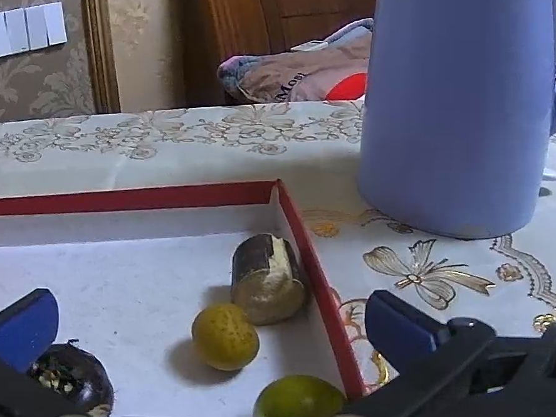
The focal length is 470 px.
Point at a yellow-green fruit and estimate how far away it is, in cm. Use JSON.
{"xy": [225, 340], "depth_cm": 18.4}
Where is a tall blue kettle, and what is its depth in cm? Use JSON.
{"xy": [462, 103], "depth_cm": 25.2}
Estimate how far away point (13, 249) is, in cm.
28.8
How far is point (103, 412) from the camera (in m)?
0.16
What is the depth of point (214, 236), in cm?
29.1
